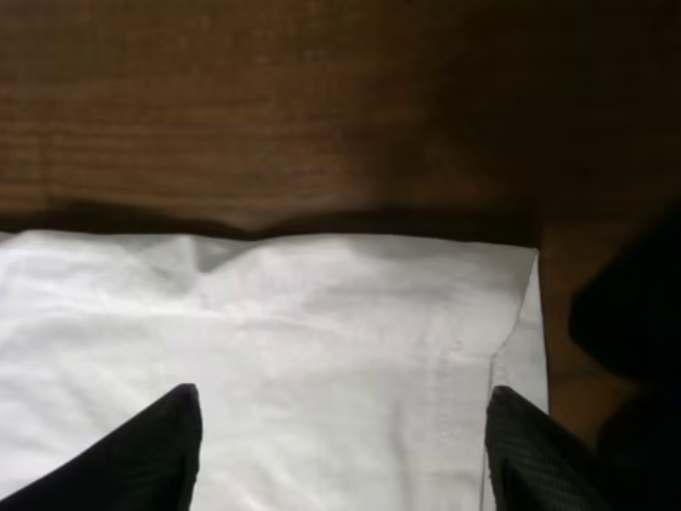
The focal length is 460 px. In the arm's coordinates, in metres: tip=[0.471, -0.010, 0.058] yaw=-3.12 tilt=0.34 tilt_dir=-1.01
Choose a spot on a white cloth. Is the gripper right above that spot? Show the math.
White cloth: pixel (345, 339)
Spot straight below the gripper: (377, 329)
Offset right in the picture ~ -0.011 m
Offset up in the picture ~ -0.005 m
Picture right, in the arm's axes = (cos(yaw), sin(yaw)) = (cos(-3.12), sin(-3.12)) = (-1.000, -0.022)
Picture up, in the arm's axes = (-sin(yaw), cos(yaw)) = (0.022, -1.000)
Move = offset right * picture right + offset up * picture up = -0.011 * (-1.000, -0.022) + (-0.005) * (0.022, -1.000) = (0.011, 0.005) m
Target = tip + move = (0.471, -0.010) + (0.011, 0.005) = (0.482, -0.005) m
Length of the move = sqrt(0.011**2 + 0.005**2) = 0.012 m
Lined up (within 0.02 m)? 0.012 < 0.02, so yes
